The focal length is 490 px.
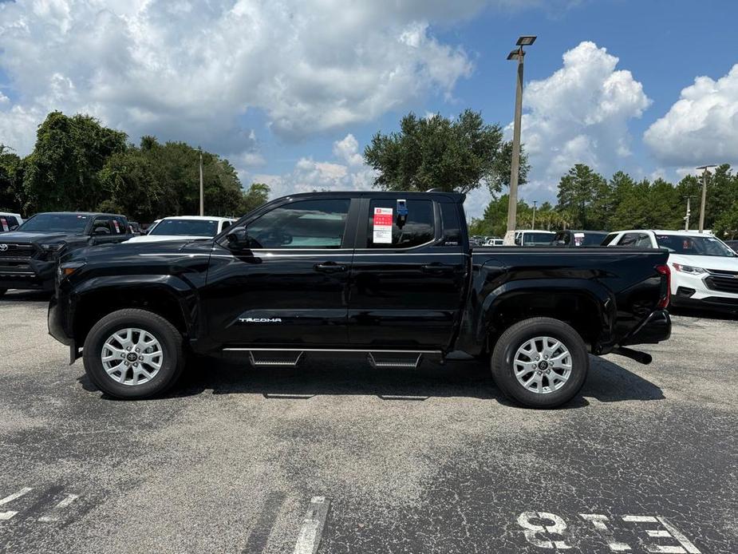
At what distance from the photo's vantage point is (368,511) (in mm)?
2793

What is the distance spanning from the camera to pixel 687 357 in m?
6.46

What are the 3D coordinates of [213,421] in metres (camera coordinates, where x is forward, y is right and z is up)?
(4.07, -1.29, -1.20)

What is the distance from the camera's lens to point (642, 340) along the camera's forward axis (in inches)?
175

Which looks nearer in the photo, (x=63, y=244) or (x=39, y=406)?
(x=39, y=406)

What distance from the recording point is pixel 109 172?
1331 inches

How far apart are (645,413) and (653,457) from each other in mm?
976

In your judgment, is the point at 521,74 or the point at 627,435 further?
the point at 521,74

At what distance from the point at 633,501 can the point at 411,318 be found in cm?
211

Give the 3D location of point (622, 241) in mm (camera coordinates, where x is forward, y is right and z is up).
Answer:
(11336, 5881, 823)

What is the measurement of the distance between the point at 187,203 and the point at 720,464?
2183 inches

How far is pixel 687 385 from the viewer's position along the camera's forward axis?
5.23m

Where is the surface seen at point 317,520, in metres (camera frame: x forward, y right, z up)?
(2.70, -0.29, -1.34)

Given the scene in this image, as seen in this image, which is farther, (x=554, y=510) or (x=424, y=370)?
(x=424, y=370)

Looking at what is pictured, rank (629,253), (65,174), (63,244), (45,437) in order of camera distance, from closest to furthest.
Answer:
1. (45,437)
2. (629,253)
3. (63,244)
4. (65,174)

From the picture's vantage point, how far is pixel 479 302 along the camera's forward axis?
4355mm

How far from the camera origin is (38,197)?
3112 cm

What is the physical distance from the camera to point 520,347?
14.3 feet

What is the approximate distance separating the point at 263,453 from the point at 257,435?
0.33 meters

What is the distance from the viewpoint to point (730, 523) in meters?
2.71

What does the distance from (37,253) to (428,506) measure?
9540 millimetres

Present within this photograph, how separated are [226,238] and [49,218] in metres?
9.08

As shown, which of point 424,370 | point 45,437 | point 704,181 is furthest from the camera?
point 704,181
